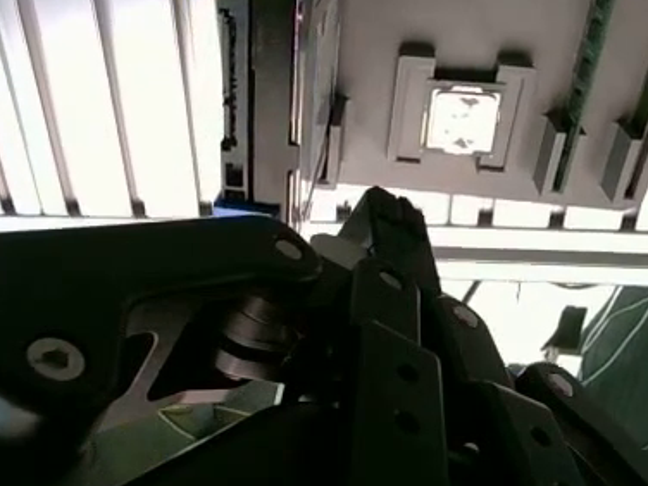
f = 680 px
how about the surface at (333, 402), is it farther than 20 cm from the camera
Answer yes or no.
No.
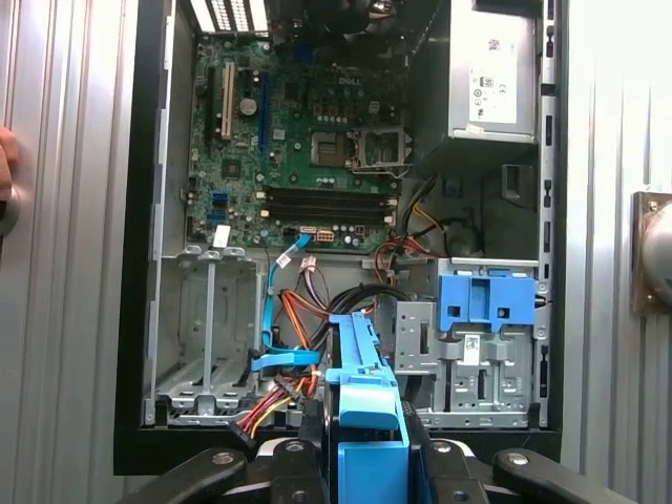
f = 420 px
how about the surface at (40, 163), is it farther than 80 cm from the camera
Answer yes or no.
No.
